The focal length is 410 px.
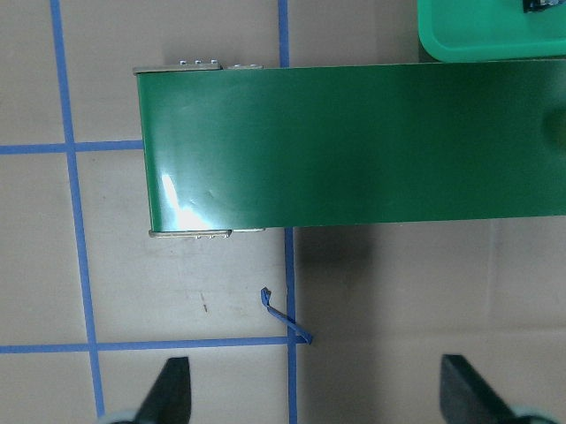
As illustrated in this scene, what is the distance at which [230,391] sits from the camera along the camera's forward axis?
1.659ft

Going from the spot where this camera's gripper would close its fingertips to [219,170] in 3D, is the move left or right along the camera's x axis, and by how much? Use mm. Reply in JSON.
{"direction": "left", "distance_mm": 76}

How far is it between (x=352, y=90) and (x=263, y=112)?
0.277 ft

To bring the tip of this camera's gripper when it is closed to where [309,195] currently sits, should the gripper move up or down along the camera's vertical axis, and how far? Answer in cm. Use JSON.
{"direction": "up", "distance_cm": 7.4}

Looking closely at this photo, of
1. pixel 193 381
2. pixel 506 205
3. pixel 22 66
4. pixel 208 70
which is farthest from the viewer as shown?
pixel 193 381

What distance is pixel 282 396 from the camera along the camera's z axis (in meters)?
0.508

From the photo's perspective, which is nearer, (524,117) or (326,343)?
(524,117)

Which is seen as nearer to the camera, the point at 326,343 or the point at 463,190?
the point at 463,190

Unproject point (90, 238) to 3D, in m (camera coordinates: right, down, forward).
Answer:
(-0.225, 0.031, 0.470)

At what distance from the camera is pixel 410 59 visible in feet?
1.460

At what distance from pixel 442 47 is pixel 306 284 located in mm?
296

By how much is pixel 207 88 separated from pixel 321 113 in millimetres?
108

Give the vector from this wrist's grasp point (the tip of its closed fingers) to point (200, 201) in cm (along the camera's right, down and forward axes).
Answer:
(-9.5, -6.8, 23.4)

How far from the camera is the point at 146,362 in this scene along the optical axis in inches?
19.56

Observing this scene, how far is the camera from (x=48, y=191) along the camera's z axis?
0.460 metres

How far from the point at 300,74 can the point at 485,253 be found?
30.3 centimetres

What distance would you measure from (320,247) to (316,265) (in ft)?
0.072

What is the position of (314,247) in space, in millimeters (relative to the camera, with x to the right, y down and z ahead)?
(32, 42, 478)

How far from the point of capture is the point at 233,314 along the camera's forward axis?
1.604 ft

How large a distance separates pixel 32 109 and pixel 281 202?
296mm

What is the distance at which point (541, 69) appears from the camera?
380 millimetres

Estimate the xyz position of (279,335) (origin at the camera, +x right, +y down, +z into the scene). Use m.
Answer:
(-0.008, 0.150, 0.495)

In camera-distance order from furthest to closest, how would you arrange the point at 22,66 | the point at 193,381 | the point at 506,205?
the point at 193,381
the point at 22,66
the point at 506,205

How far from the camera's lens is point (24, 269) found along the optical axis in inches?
18.67

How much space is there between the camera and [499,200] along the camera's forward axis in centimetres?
39.9

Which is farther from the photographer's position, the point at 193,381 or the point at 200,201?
the point at 193,381

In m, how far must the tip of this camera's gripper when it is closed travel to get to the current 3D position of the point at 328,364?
0.368
